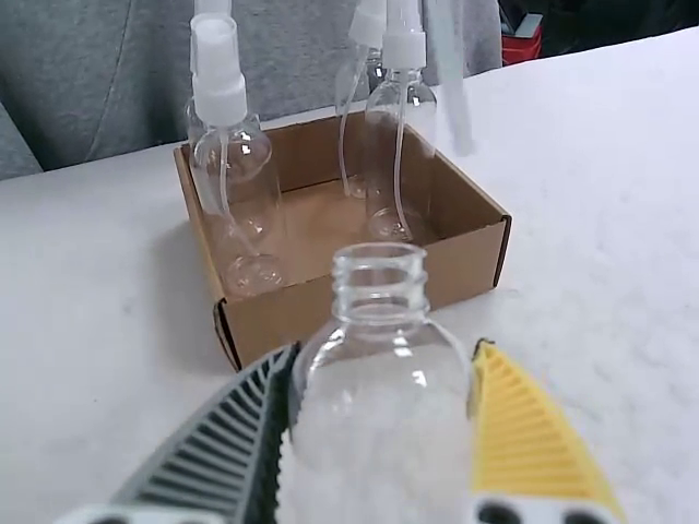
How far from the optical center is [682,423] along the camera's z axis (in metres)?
0.222

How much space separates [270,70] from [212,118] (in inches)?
8.57

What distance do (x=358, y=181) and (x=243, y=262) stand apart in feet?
0.390

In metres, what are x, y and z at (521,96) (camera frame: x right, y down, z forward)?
(0.163, -0.159, 0.473)

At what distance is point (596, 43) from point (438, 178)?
1.633 m

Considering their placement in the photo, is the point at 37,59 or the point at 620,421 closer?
the point at 620,421

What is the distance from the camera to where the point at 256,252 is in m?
0.316

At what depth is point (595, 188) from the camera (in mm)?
358

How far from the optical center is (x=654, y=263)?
0.299 meters

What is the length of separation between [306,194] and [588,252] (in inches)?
7.96

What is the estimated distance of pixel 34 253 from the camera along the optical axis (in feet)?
1.140

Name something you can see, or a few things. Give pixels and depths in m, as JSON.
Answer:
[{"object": "tabletop", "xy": [612, 217], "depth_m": 0.334}, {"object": "box", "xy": [476, 257], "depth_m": 0.273}]

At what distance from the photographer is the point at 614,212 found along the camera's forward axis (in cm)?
33.8

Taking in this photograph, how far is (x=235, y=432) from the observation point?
0.091 meters

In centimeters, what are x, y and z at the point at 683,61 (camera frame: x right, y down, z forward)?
(34.4, -20.8, 50.8)

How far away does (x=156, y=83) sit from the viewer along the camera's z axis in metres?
0.418

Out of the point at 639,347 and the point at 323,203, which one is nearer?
the point at 639,347
